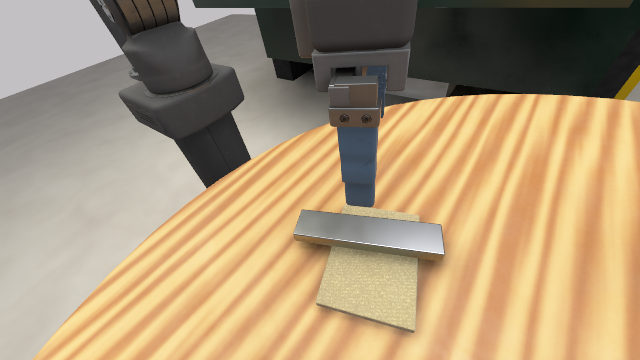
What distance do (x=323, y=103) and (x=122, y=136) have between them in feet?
6.031

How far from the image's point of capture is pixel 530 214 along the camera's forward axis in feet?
1.108

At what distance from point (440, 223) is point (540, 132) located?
11.68 inches

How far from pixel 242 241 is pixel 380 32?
0.337 meters

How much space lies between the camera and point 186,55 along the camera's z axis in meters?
0.513

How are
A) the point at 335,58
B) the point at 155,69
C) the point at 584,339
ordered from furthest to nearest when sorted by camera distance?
the point at 155,69 → the point at 584,339 → the point at 335,58

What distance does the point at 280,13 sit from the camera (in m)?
1.952

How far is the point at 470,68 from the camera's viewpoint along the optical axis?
4.703 ft

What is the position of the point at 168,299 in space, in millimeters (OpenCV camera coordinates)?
(-198, 156, 321)

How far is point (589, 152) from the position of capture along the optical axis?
0.402m

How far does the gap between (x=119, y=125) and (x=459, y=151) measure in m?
2.968

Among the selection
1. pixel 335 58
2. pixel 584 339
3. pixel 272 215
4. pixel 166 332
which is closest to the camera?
pixel 335 58

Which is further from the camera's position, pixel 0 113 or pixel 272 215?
pixel 0 113

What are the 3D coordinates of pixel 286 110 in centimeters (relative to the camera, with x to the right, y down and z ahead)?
(-29.5, -61.1, 215.4)

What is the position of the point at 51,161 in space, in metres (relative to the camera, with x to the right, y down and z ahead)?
(-2.268, -0.156, 2.069)

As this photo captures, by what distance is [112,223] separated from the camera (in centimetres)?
146.7

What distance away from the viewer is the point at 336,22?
0.108 m

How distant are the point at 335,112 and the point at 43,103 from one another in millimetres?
4691

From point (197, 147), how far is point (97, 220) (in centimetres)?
139.5

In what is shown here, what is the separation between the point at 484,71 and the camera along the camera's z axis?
1.403 meters

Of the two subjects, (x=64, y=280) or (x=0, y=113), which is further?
(x=0, y=113)

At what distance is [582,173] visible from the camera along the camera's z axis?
37.4 centimetres

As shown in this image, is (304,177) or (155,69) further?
(155,69)
